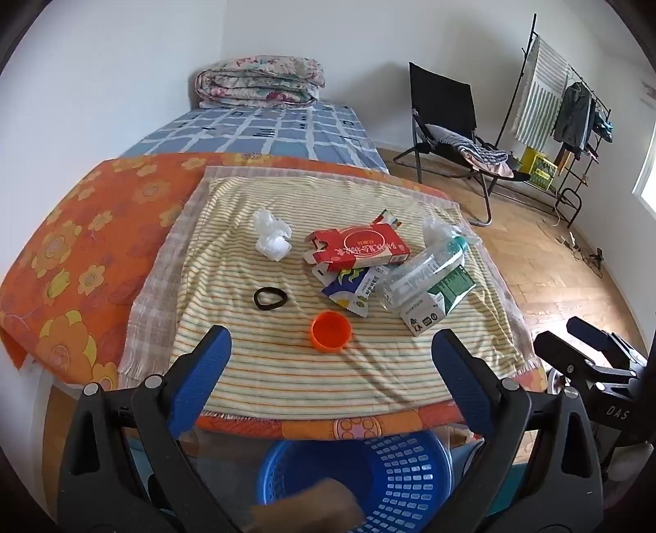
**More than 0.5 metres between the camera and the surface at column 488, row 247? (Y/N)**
Y

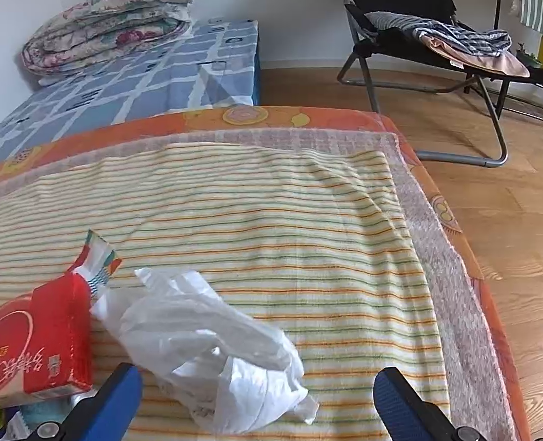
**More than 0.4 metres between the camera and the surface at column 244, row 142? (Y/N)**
N

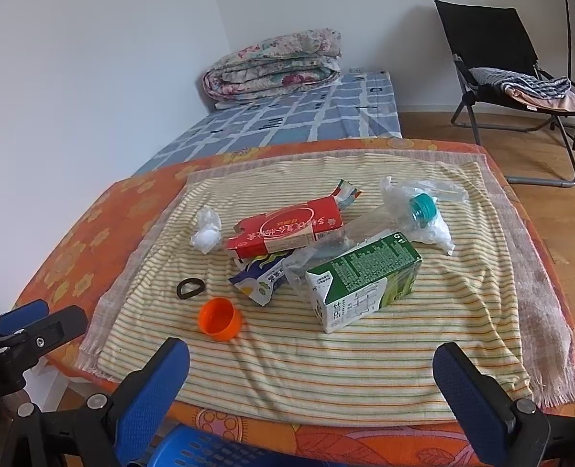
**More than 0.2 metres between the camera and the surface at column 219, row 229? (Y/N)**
Y

